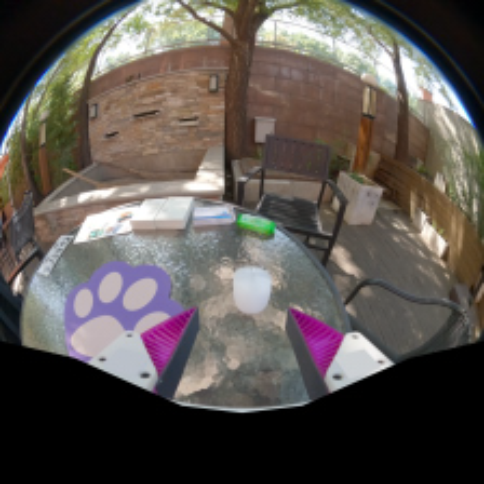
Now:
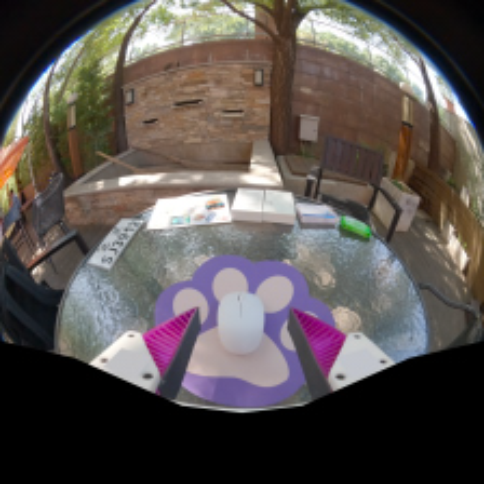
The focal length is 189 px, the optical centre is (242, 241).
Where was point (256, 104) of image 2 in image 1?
[210, 111]
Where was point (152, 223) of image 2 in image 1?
[78, 237]
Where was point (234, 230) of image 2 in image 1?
[132, 238]
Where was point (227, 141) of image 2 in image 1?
[184, 150]
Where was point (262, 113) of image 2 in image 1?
[217, 119]
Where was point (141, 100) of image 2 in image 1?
[104, 114]
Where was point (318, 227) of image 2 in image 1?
[213, 229]
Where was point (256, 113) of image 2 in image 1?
[210, 119]
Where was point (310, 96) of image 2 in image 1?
[266, 97]
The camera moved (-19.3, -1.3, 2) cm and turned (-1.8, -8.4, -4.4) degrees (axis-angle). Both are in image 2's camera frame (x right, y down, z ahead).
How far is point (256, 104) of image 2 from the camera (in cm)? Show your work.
Same point in image 1: (210, 111)
Lens distortion: too large to triangulate
Depth by eye ≈ 234.3 cm
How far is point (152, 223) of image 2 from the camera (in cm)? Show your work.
Same point in image 1: (78, 237)
Lens distortion: too large to triangulate
Depth by eye ≈ 43.7 cm
